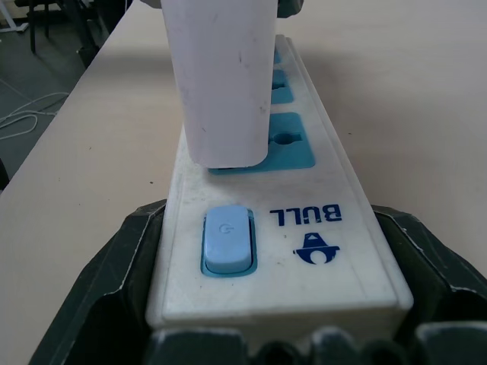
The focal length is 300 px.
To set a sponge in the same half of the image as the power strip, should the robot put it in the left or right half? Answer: right
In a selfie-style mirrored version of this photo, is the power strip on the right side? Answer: no
